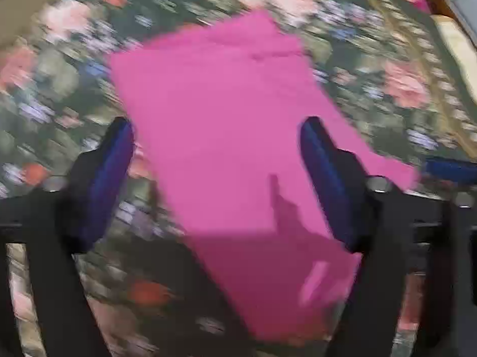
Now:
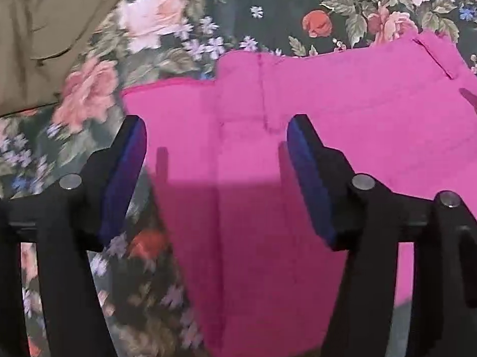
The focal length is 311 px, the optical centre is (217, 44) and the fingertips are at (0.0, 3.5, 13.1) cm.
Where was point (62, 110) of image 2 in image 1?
out of view
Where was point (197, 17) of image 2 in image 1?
[98, 21]
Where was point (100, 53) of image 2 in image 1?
[28, 42]
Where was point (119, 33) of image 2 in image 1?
[41, 28]
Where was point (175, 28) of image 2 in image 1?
[81, 28]
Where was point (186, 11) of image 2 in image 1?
[92, 16]
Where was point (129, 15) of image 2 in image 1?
[50, 15]
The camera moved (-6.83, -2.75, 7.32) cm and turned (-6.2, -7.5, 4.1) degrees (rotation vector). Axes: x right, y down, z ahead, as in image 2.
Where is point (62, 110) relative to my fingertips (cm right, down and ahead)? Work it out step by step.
In image 1: out of view, so can't triangulate
Depth: about 20.6 cm
Right of the camera: about -11.5 cm
Down from the camera: about 4.9 cm
Offset = (right, down, depth) - fingertips = (-11.5, 4.9, 20.6) - (0.0, 3.5, 13.1) = (-11.5, 1.4, 7.5) cm
Between the fingers? no
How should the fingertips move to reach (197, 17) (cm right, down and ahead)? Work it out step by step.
In image 1: (98, 21)
Lens distortion: too large to triangulate
Depth: about 23.2 cm
Right of the camera = (x - centre x) * depth / focal length = (197 - 217) * 23.2 / 311 = -1.5 cm
Down from the camera = (y - centre y) * depth / focal length = (17 - 44) * 23.2 / 311 = -2.0 cm
Offset = (right, down, depth) - fingertips = (-1.5, -2.0, 23.2) - (0.0, 3.5, 13.1) = (-1.5, -5.5, 10.1) cm
Between the fingers? no
